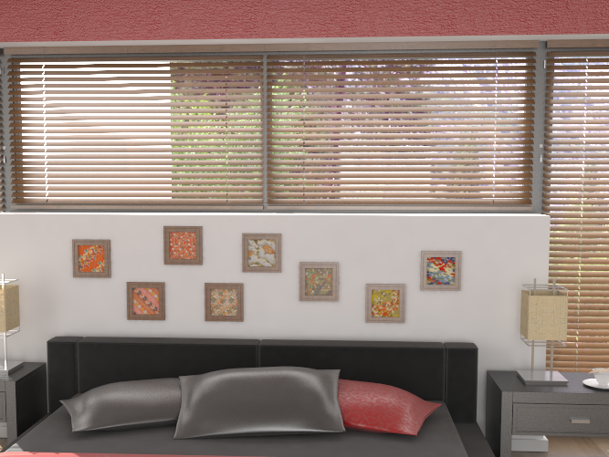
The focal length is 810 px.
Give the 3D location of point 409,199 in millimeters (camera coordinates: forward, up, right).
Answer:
(4383, 156, 564)

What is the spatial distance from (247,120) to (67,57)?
1.05 m

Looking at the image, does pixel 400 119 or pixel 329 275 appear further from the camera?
pixel 400 119

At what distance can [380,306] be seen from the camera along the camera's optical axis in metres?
4.13

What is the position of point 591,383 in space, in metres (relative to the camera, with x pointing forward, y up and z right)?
(3.81, -0.73, 1.34)

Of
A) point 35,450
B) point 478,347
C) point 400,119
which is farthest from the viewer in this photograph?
point 400,119

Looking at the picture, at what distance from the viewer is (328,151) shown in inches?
175

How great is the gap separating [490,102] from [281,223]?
4.19 feet

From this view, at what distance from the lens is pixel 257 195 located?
440 cm

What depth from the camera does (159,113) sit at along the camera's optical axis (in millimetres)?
4467

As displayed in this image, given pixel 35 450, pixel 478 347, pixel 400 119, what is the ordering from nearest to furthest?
pixel 35 450 < pixel 478 347 < pixel 400 119

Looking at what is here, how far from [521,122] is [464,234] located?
72cm

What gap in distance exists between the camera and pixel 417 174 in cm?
436

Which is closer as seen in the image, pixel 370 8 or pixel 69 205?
pixel 370 8

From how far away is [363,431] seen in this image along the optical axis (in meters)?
3.43

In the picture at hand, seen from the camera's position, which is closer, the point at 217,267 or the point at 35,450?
the point at 35,450

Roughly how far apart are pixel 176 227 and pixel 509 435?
1.91 meters

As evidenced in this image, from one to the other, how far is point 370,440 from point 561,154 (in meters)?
1.93

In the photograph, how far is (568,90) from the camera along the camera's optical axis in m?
4.35

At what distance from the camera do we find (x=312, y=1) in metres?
4.15

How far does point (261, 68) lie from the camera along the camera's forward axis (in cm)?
438

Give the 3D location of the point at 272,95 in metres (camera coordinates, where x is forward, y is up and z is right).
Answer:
(4.38, 0.72, -0.17)

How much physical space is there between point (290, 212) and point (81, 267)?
1.15 metres
